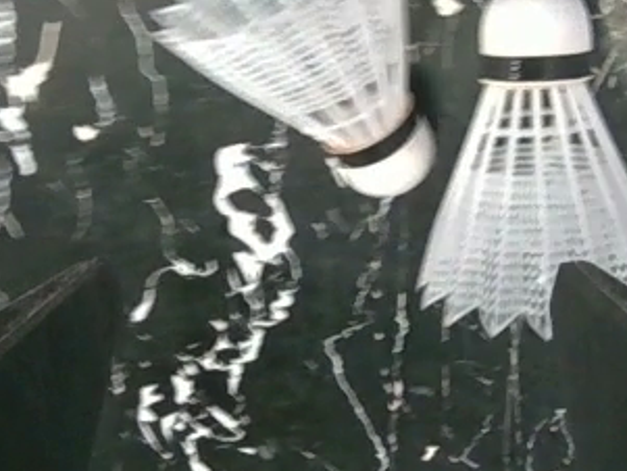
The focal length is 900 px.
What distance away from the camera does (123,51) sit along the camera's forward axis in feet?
0.92

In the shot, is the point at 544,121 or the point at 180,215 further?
the point at 180,215

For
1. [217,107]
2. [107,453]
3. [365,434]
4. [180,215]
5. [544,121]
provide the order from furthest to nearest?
[107,453]
[365,434]
[180,215]
[217,107]
[544,121]

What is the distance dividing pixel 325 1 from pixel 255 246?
11.6cm

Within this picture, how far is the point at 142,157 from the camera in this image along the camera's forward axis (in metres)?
0.30

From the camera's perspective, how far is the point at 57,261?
34.6cm

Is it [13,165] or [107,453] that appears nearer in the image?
[13,165]

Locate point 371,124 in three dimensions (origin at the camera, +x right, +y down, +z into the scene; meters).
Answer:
(0.015, -0.028, 0.226)

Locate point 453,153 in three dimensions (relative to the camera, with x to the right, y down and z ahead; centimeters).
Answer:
(4.0, -2.4, 25.5)

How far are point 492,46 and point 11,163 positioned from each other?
7.56 inches

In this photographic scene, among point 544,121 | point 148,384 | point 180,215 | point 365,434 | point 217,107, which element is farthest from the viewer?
point 148,384

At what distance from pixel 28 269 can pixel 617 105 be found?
23.2cm

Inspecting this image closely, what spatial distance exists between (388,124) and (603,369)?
4.59 inches

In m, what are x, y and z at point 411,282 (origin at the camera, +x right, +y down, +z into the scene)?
(0.031, 0.014, 0.286)

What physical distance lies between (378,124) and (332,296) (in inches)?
3.58

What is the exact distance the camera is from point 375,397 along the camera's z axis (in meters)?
0.32

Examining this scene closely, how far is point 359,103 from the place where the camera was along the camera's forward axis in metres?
0.22

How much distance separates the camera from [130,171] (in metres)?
0.31

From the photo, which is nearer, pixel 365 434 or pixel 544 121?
pixel 544 121

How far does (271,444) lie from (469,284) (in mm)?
167

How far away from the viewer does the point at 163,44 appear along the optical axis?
27.3 cm

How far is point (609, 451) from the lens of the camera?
121 mm

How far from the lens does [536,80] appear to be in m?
0.21
